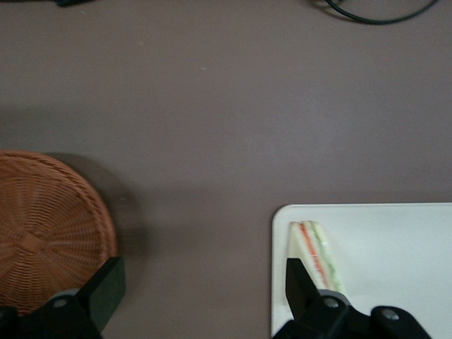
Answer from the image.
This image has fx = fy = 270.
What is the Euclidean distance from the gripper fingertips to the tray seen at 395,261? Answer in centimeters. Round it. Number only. 44
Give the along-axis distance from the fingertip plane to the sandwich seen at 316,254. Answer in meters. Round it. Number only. 0.28
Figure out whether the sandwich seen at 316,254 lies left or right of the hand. right
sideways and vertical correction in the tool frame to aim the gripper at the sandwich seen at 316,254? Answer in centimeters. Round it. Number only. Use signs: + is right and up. [16, -13]
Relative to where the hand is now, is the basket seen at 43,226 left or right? left
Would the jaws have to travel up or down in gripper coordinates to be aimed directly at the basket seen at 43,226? down
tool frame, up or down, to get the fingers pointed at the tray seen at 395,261 down
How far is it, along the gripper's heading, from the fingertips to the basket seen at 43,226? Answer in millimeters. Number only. 263
